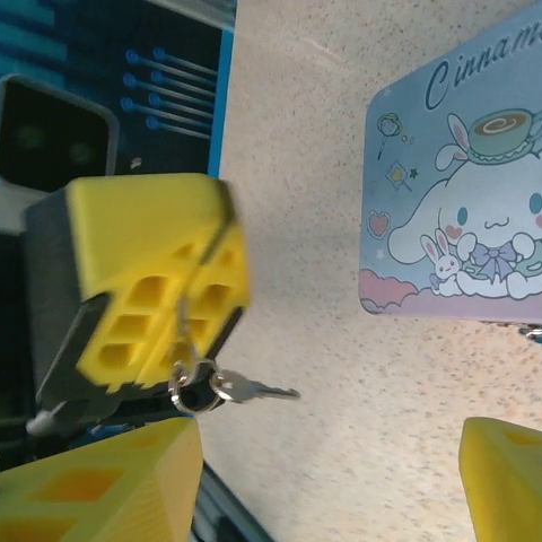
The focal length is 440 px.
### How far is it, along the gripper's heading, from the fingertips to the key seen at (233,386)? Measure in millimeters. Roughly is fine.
74 mm

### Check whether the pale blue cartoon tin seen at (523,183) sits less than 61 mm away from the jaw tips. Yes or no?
no

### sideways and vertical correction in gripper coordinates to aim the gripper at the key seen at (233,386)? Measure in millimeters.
left: 39 mm, down: 49 mm

